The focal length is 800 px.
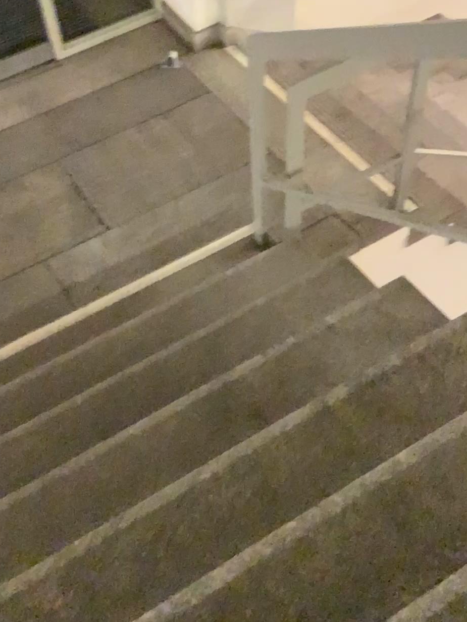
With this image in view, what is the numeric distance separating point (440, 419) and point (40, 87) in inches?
121

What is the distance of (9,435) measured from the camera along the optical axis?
8.20 feet

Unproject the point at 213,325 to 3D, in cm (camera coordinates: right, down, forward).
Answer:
(-7, 5, 273)

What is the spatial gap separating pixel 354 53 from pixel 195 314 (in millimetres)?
1148

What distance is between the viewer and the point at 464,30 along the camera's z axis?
168cm

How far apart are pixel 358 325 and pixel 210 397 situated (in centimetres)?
50

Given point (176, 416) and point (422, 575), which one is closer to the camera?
point (422, 575)

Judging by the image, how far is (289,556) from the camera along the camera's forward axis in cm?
165

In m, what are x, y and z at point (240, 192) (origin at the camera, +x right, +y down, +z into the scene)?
(0.03, -0.54, 3.66)

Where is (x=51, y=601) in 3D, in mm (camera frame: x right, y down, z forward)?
(-405, 646, 1801)

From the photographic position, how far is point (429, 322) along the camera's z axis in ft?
7.68

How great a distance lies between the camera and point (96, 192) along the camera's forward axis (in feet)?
12.2

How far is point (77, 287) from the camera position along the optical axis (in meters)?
3.30

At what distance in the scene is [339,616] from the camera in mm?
1568

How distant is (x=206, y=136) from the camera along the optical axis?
3919 mm

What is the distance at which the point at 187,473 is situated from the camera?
209 cm

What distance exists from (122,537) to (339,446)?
56cm

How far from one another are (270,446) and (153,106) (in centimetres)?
258

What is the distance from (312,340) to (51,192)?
1793mm
